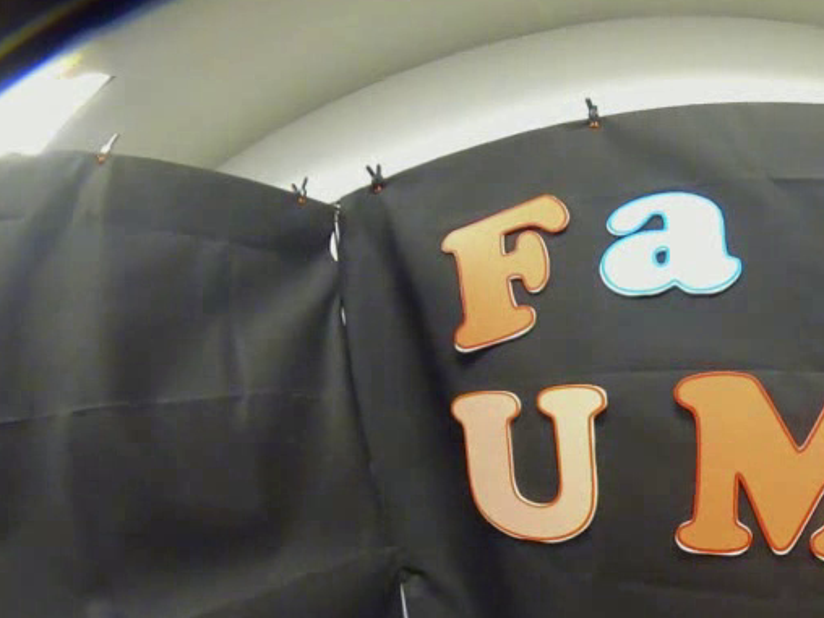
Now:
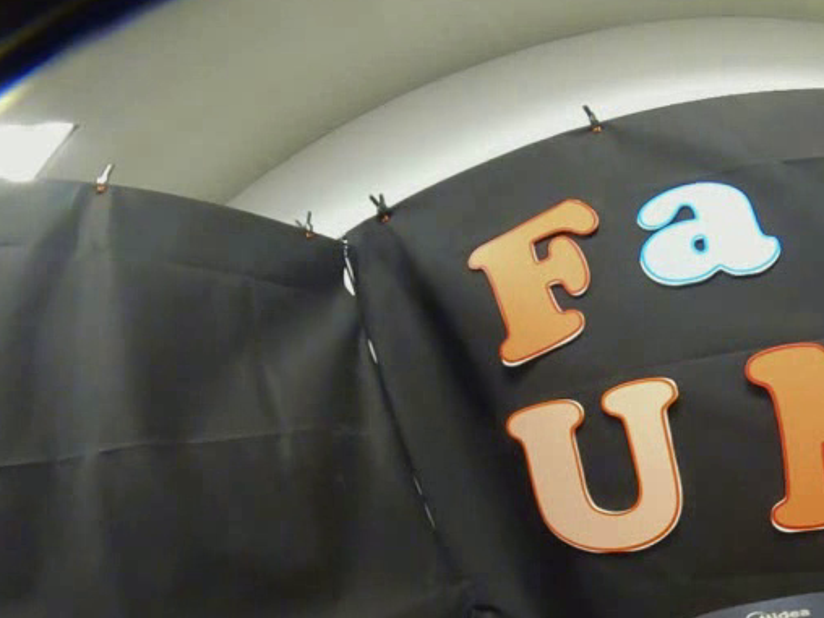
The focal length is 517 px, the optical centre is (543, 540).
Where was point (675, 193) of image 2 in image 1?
[651, 200]
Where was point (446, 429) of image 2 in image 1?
[400, 400]
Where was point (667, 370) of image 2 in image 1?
[603, 379]
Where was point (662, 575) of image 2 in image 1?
[570, 568]
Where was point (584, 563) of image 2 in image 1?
[506, 544]
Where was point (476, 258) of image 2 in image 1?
[449, 242]
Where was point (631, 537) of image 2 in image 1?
[547, 530]
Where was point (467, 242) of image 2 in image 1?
[445, 224]
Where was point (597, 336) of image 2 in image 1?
[545, 335]
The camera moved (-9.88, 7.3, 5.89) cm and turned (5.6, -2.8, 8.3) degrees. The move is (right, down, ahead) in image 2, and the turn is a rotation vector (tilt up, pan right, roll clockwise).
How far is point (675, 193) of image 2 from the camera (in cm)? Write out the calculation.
In image 1: (651, 200)
Lens distortion: too large to triangulate
Estimated depth ≈ 70.3 cm
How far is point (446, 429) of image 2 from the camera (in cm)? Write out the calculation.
In image 1: (400, 400)
Lens distortion: too large to triangulate
Estimated depth ≈ 107.8 cm
